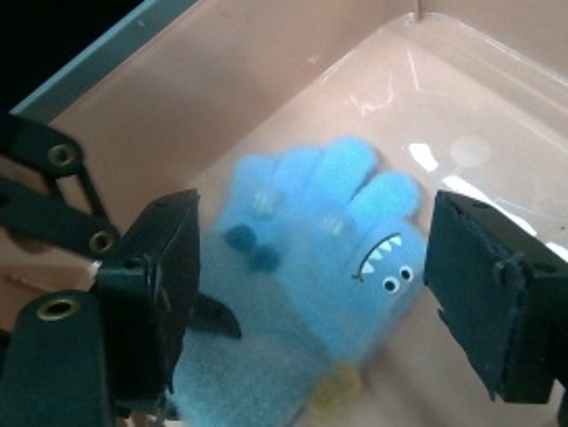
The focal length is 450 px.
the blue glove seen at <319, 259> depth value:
19.1 centimetres
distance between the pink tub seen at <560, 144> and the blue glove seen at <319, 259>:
10.7 centimetres
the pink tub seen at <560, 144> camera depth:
18.3 centimetres
